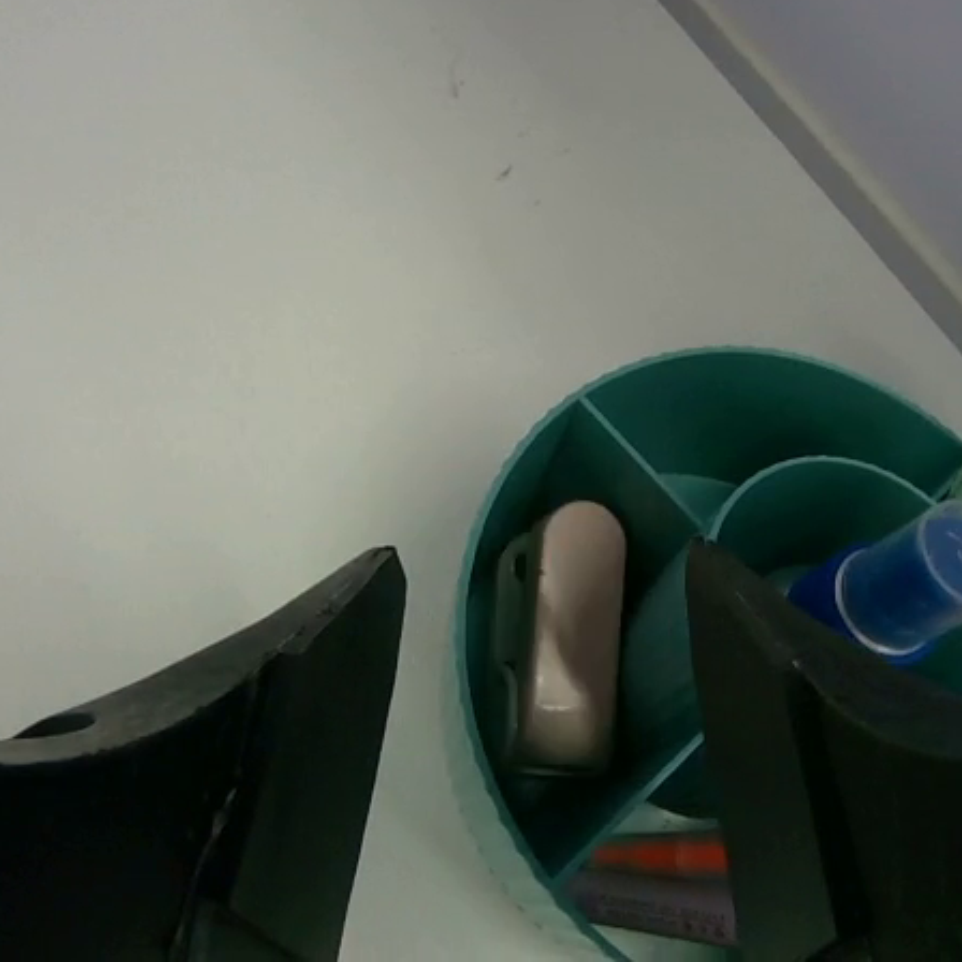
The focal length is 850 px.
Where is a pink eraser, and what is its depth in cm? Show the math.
Pixel: (570, 630)
Opposite edges: (546, 773), (565, 503)
Apparent size = √((565 - 546)² + (773 - 503)²) = 271 px
Actual size ≈ 5.6 cm
Depth = focal length × actual size / apparent size = 850 × 5.6 / 271 = 17.6 cm
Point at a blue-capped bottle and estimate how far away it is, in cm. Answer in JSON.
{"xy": [928, 572], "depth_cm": 12.2}
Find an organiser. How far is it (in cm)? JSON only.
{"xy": [741, 394], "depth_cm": 22.8}
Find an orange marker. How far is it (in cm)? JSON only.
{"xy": [660, 860], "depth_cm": 19.3}
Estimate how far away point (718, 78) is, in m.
0.42
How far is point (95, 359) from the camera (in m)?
0.28
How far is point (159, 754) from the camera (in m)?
0.06
